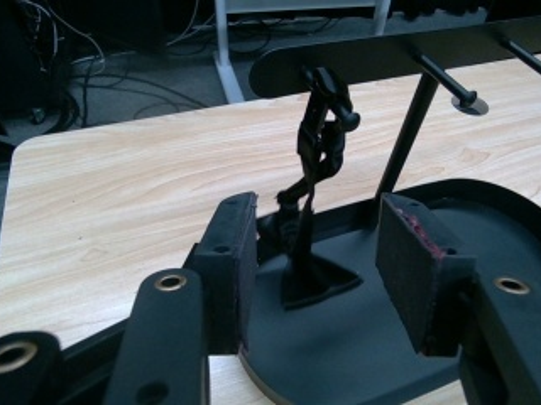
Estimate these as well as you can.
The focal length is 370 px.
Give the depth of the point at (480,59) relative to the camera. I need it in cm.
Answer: Looks like 21.0 cm.
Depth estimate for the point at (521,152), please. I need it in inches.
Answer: It's roughly 16.5 in from the lens.
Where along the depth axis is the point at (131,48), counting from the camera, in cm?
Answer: 153.4 cm or so.
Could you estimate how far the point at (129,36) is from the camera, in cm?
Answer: The camera is 150.5 cm from the point at (129,36).
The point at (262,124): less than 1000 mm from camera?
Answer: Yes
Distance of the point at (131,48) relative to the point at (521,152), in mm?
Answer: It's about 1534 mm.
